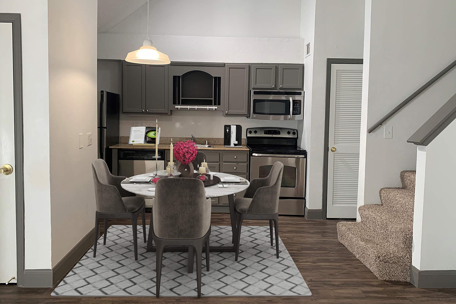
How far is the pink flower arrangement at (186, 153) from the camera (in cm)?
331.6
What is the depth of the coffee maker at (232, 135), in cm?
550.4
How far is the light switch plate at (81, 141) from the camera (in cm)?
355.5
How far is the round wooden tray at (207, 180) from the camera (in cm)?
343.4
